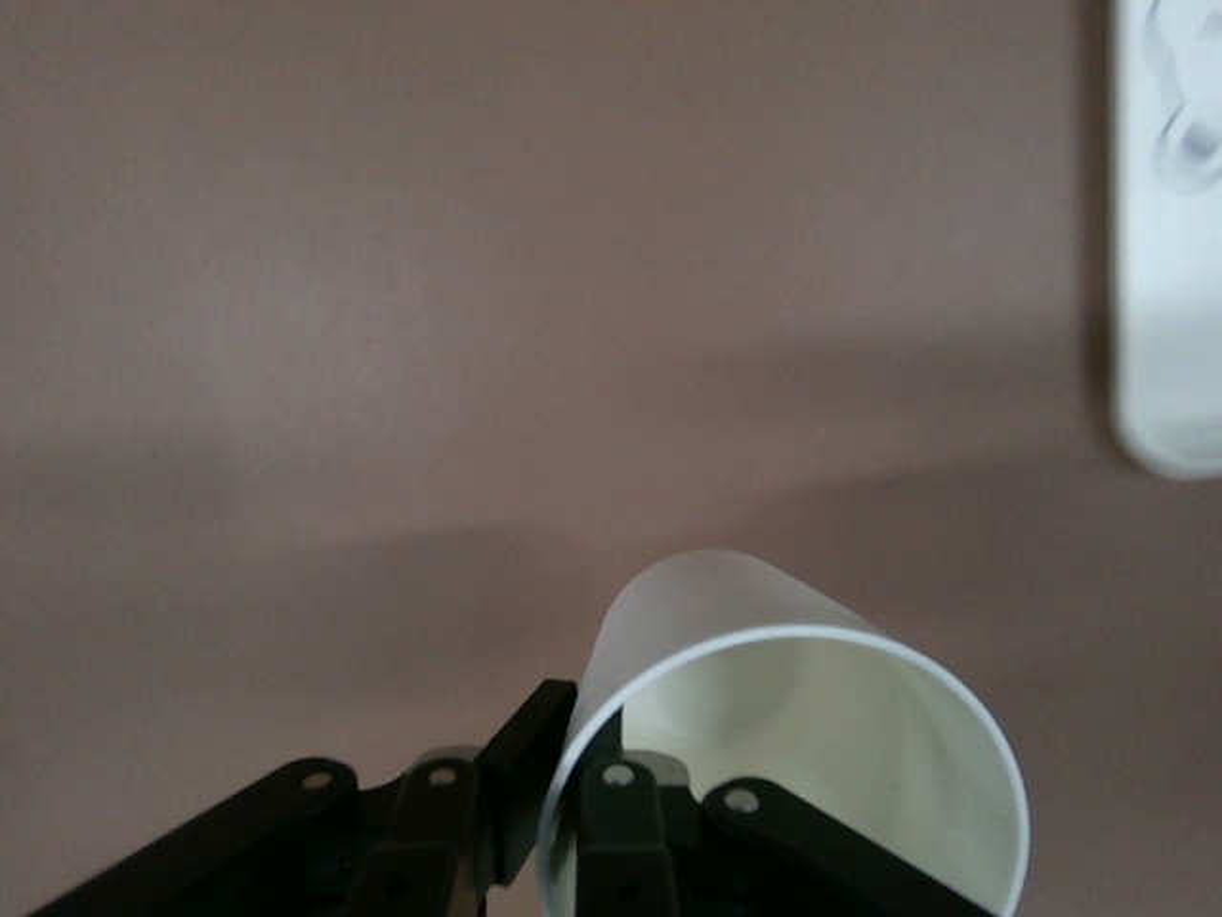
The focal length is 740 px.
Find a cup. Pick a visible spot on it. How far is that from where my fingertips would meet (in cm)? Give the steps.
Where the fingertips would meet: at (570, 746), depth ≈ 16.4 cm
Cup: at (736, 669), depth ≈ 20.7 cm
Forward = object depth − fingertip depth = 20.7 − 16.4 = 4.3 cm
Right of the fingertips ≈ 4.4 cm
Down from the fingertips ≈ -0.5 cm
Distance = √(forward² + right² + down²) = √(4.3² + 4.4² + (-0.5)²) = 6.2 cm
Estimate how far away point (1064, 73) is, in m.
0.293
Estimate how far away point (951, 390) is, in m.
0.313
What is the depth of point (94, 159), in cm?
29.9
